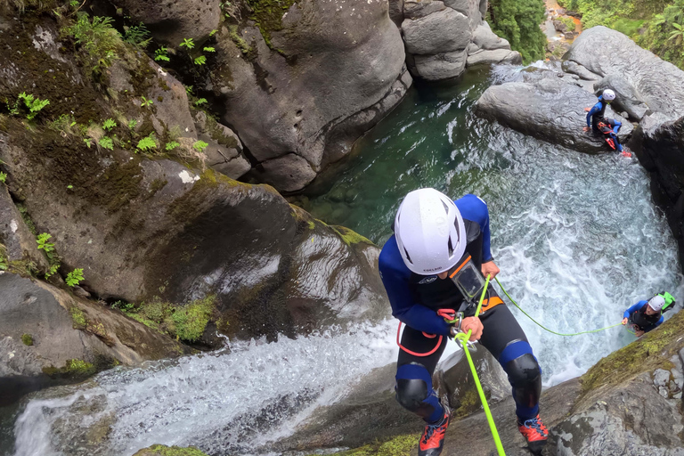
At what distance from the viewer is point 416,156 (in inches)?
430

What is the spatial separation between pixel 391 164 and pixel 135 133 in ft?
21.2

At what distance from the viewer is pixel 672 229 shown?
813 centimetres

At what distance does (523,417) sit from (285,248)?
13.7 feet

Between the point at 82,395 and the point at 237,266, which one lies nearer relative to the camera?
the point at 82,395

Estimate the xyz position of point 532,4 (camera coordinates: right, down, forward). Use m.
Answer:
(7.24, -8.52, 16.11)

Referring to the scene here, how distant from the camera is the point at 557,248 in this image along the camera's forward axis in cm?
814

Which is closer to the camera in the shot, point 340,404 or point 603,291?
point 340,404

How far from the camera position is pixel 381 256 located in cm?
318

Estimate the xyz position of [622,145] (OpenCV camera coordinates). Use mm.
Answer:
(6545, -1919, 9859)

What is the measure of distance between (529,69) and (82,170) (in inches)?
471

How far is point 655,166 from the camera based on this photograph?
8992 mm

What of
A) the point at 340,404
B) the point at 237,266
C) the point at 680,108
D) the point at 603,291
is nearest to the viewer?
the point at 340,404

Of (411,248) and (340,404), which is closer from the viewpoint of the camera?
(411,248)

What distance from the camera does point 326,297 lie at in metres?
6.37

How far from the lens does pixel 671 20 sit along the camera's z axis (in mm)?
17281

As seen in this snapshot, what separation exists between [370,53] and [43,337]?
8.27m

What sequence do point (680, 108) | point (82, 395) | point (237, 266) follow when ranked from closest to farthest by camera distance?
point (82, 395) < point (237, 266) < point (680, 108)

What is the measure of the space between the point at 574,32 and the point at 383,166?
21.2 m

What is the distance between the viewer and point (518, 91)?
11.0 m

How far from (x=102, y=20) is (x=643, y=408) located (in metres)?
8.09

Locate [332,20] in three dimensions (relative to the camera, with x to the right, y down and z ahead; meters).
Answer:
(-0.19, -4.29, 8.77)

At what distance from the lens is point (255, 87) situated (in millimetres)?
8750
